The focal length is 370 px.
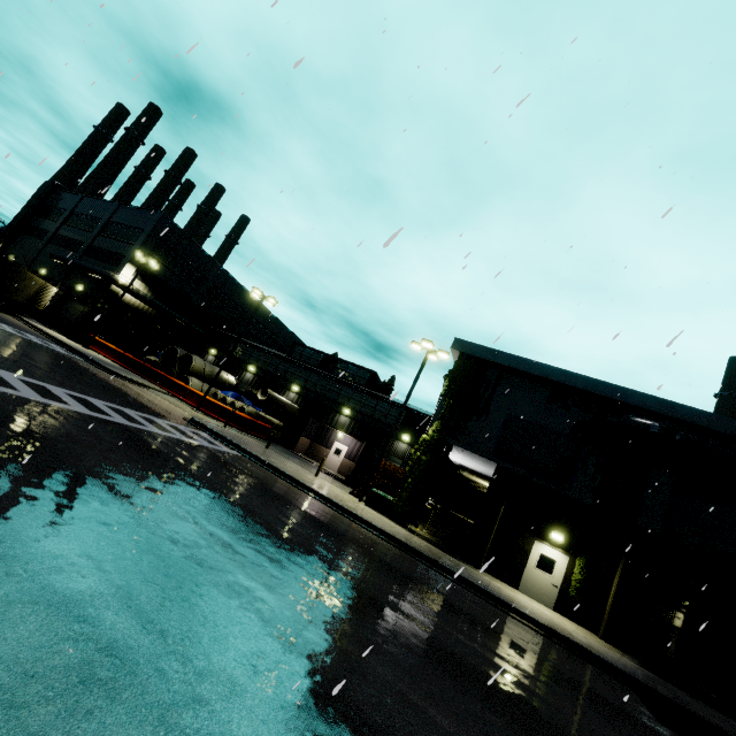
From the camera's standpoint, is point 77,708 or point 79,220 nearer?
point 77,708

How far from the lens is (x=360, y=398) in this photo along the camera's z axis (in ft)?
109

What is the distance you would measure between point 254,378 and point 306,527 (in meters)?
28.8

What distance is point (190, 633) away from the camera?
161 inches

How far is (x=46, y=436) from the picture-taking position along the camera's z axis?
307 inches

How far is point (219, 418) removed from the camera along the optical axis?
2669cm

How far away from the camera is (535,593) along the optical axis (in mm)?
16672

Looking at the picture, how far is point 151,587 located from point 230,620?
107 centimetres

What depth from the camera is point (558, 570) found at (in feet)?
54.9

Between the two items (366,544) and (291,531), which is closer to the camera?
(291,531)

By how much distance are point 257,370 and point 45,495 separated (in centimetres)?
3326

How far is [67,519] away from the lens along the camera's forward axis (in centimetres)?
511

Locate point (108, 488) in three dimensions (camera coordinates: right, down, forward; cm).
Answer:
(-478, 221, 678)

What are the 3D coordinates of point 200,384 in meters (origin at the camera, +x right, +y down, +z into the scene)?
(-14.38, 1.43, 31.62)

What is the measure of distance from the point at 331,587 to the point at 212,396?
27.1 metres

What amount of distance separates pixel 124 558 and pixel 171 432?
11.1m

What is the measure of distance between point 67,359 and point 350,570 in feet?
70.5

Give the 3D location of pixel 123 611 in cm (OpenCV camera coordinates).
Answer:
(-261, 259, 393)

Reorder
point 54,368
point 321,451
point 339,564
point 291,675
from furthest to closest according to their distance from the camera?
1. point 321,451
2. point 54,368
3. point 339,564
4. point 291,675

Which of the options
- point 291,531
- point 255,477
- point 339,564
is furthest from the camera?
point 255,477

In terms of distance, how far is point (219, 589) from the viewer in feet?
17.3

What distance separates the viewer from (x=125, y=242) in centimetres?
3753

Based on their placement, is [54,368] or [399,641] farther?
[54,368]
